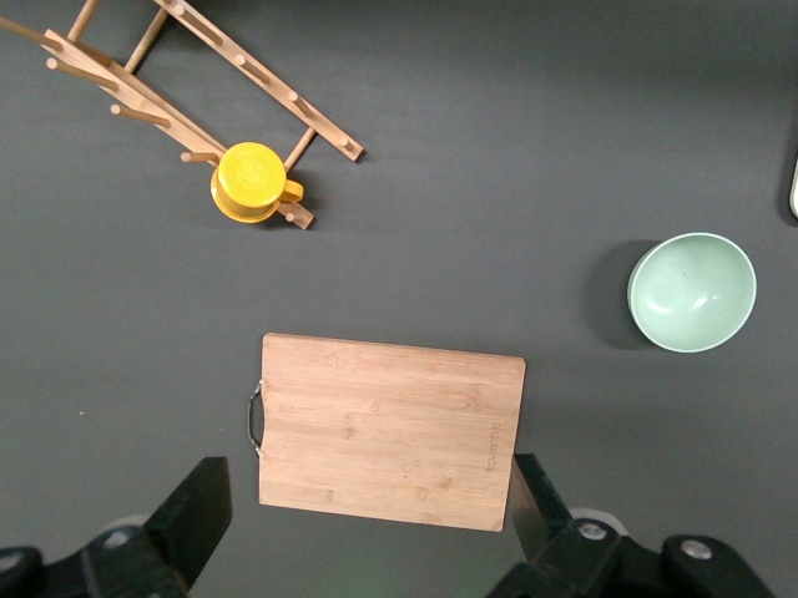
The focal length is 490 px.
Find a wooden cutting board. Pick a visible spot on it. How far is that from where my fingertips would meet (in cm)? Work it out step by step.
Where the fingertips would meet: pixel (372, 486), depth: about 16.4 cm
Wooden cutting board: pixel (394, 432), depth: about 62.1 cm
Forward = object depth - fingertip depth = 62.1 - 16.4 = 45.7 cm
Right of the fingertips: about 0.0 cm
Down from the fingertips: about 10.3 cm
Total distance = sqrt(forward^2 + right^2 + down^2) = sqrt(45.7^2 + 0.0^2 + 10.3^2) = 46.8 cm
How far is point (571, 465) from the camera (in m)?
0.628
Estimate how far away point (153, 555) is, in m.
0.099
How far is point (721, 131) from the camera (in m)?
0.548
